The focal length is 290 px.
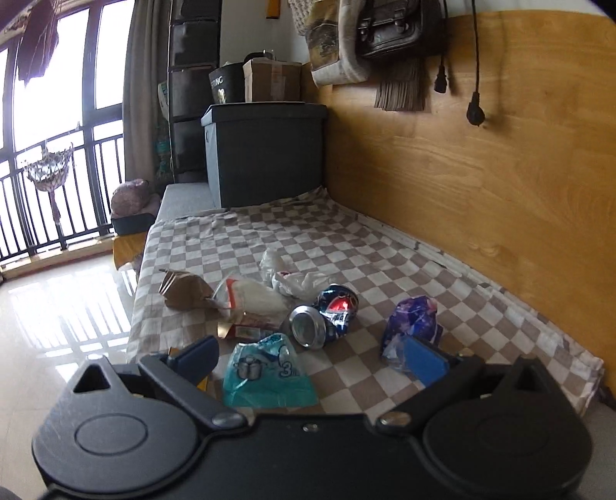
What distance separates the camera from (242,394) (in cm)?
29.6

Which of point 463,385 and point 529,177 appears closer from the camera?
point 463,385

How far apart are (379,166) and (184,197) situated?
0.87 metres

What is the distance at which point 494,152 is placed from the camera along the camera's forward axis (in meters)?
0.39

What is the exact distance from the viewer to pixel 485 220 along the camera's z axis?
17.69 inches

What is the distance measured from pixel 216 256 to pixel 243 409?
41.0cm

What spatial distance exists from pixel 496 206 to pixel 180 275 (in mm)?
550

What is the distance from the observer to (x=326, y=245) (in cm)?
67.7

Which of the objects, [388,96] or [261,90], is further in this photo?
[261,90]

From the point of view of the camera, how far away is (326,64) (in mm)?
606

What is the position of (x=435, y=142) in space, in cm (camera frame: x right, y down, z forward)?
(24.7, -25.5, 51.0)

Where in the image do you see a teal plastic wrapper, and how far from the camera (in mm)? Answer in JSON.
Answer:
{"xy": [266, 373], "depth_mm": 298}

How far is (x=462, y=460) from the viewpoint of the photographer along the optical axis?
0.04 meters

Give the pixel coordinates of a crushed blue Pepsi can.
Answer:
(327, 315)

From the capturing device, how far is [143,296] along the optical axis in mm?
475

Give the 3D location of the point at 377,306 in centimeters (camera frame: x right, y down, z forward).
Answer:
(10.5, 6.7, 47.0)

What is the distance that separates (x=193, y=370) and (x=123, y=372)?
0.03 m

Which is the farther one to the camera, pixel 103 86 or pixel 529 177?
pixel 103 86

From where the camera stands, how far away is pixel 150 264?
1.931ft

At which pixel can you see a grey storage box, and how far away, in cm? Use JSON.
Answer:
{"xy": [266, 154], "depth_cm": 84.5}

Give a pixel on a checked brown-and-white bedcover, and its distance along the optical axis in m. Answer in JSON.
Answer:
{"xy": [347, 254], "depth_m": 0.642}

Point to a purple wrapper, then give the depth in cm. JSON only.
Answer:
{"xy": [414, 323], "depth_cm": 37.4}

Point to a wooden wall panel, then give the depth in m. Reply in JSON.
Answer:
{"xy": [481, 173], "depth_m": 0.431}
